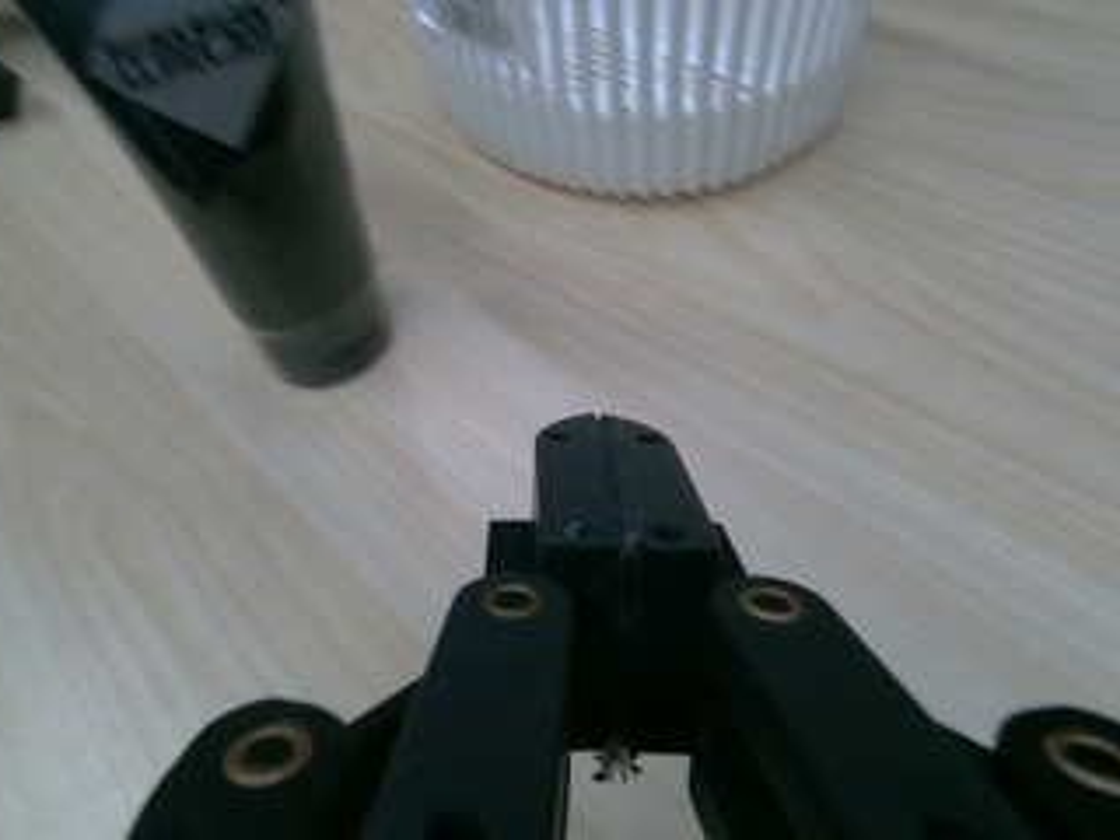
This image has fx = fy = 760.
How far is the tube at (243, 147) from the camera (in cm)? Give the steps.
Real size ≈ 4.3 cm
Edges: (163, 204), (329, 88)
Size in pixels = sqrt((329 - 163)^2 + (204 - 88)^2) = 203 px
Depth = focal length * real size / size in pixels = 760 * 4.3 / 203 = 16.1 cm
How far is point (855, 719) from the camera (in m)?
0.055
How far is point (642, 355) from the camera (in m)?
0.200
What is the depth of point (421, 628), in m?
0.162
